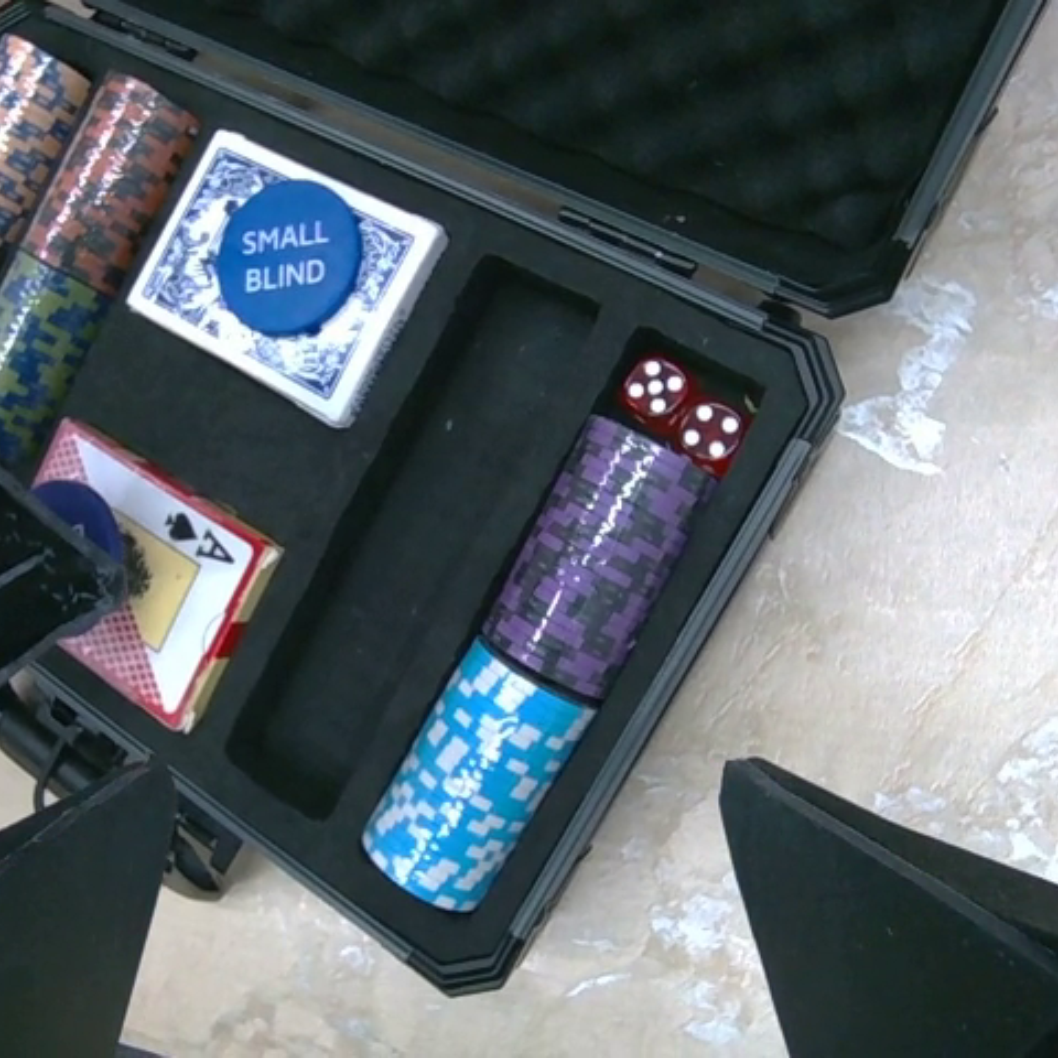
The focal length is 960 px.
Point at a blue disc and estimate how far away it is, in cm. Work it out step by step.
Location: (292, 230)
Endpoints: (288, 181), (288, 333)
Span in the image = 333 - 181 = 152 px
Actual span: about 4.8 cm
Distance = focal length * actual span / span in the image = 960 * 4.8 / 152 = 30.3 cm
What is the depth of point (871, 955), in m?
0.09
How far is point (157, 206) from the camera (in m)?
0.32
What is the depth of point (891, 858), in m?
0.09
